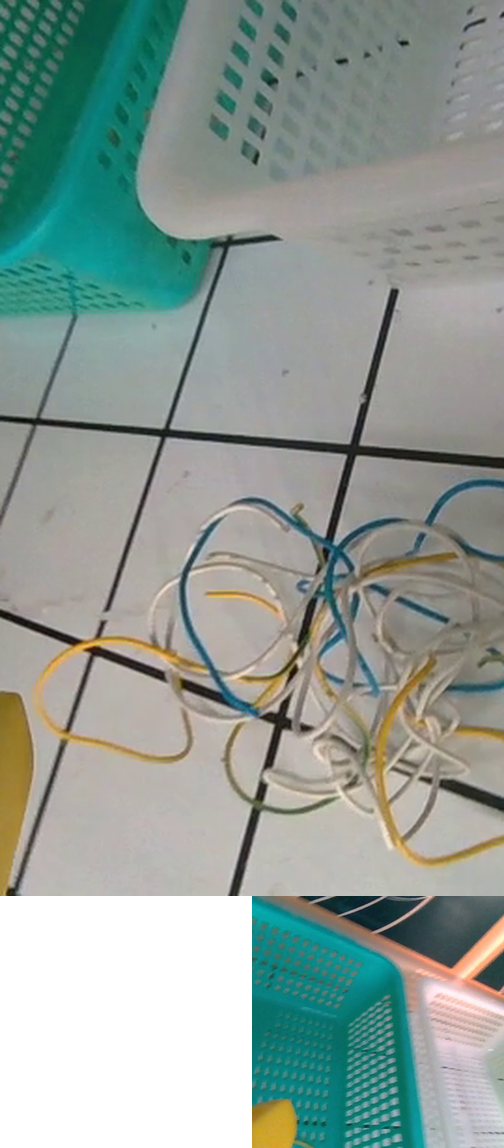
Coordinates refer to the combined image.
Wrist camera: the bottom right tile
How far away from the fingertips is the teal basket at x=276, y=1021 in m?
0.274 m.
